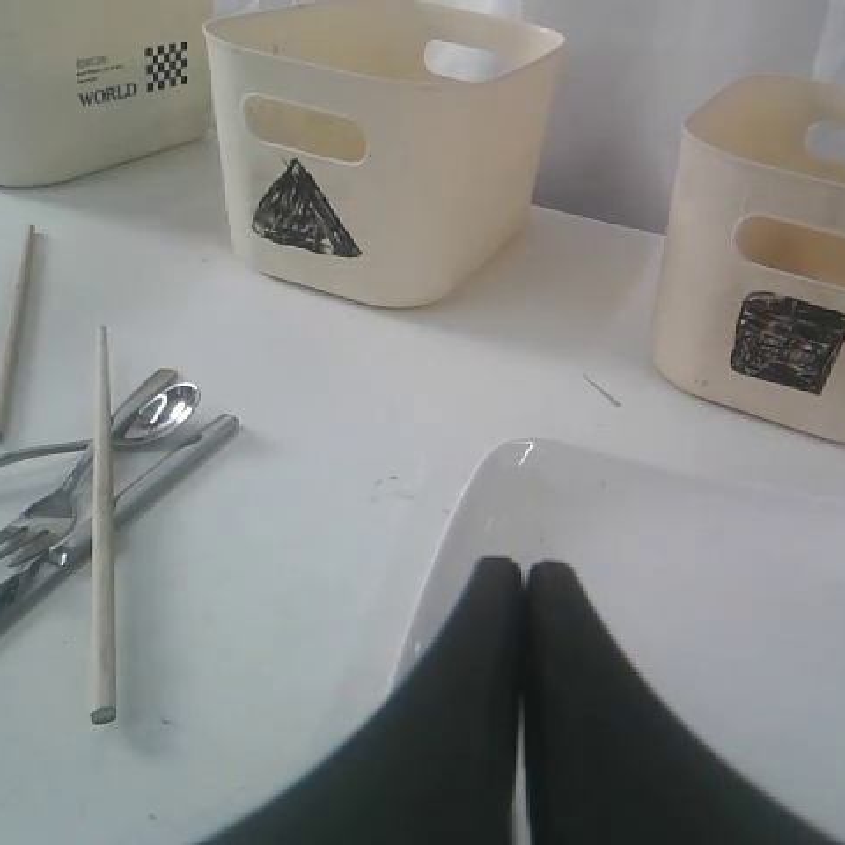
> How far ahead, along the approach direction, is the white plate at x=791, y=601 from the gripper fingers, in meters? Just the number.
0.217
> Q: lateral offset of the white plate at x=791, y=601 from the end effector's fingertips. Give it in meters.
0.118 to the right
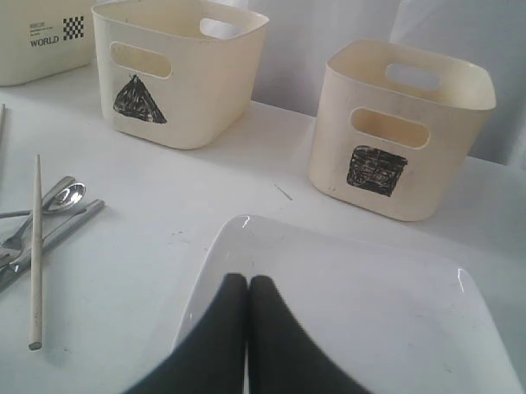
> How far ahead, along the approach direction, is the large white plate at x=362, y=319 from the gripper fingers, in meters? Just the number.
0.192
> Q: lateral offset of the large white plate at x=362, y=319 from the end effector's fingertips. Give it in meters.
0.098 to the right
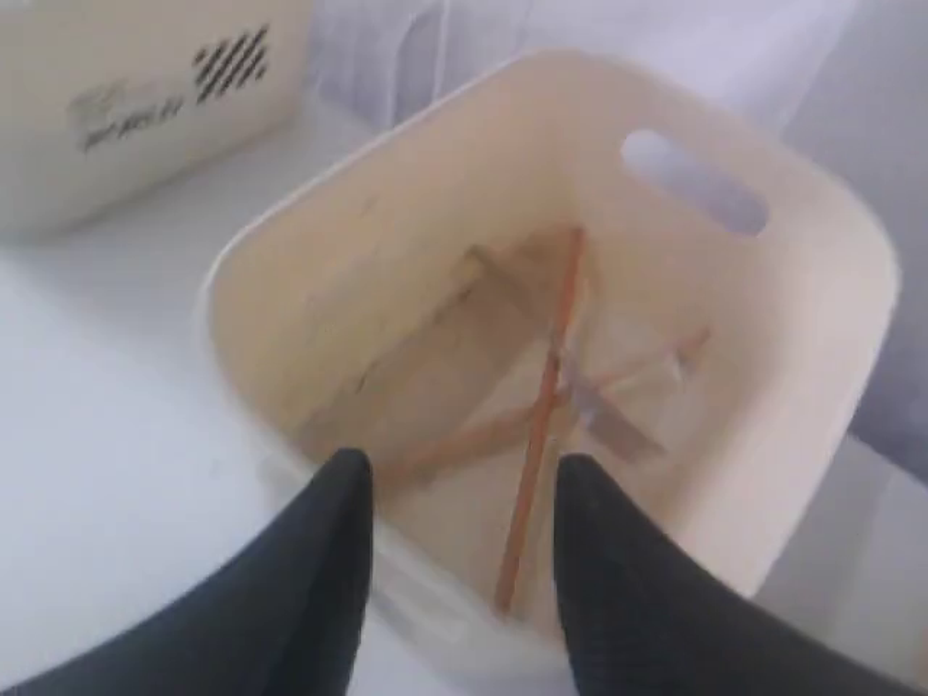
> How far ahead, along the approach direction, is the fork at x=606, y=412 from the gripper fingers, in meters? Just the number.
0.238
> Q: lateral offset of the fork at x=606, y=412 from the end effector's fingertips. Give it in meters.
0.081 to the right
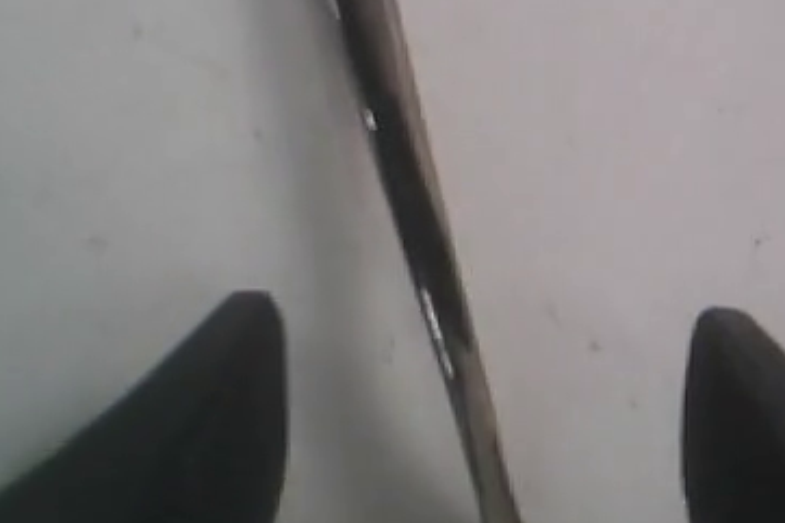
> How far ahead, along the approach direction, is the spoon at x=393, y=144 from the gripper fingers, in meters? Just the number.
0.027
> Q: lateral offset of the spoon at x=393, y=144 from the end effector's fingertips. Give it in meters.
0.014 to the left
